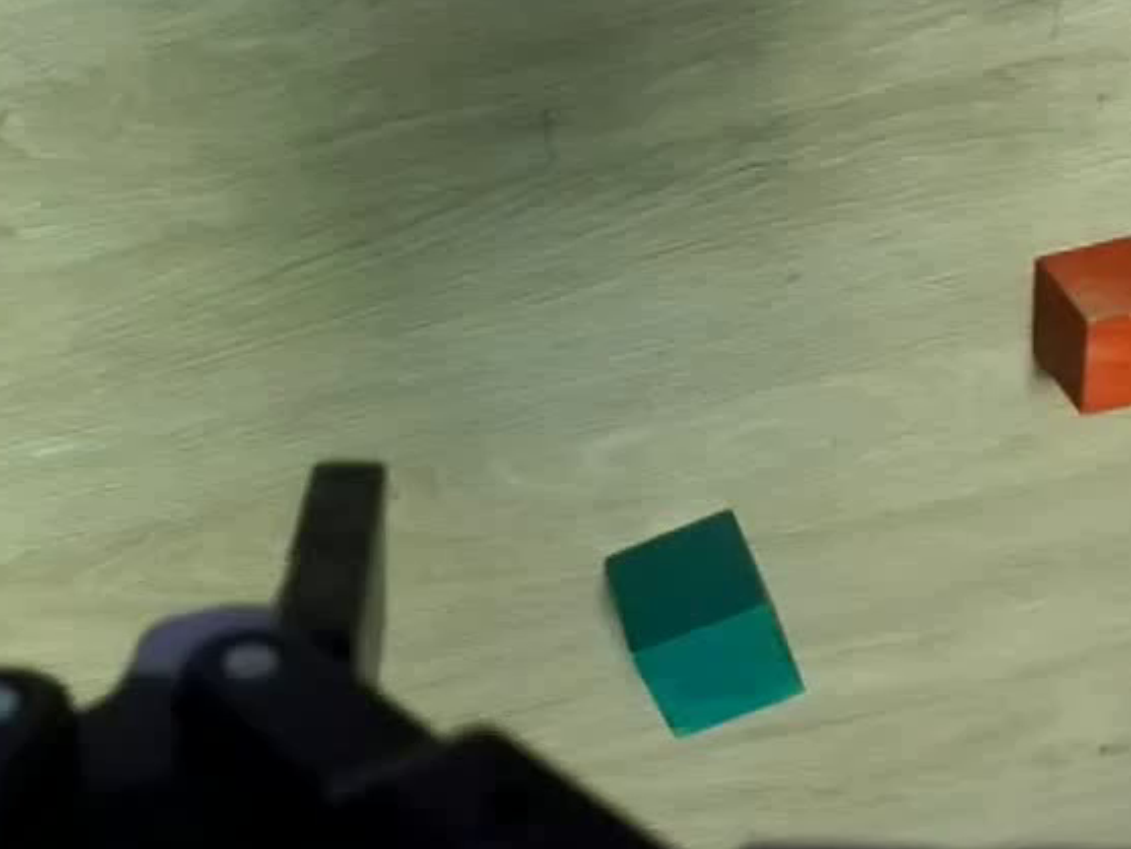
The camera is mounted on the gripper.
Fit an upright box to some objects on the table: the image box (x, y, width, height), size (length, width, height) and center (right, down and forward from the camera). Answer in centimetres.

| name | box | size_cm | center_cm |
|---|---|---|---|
| teal cube | [605, 512, 197, 225] | [5.0, 4.1, 5.2] | [4.8, 7.0, 53.6] |

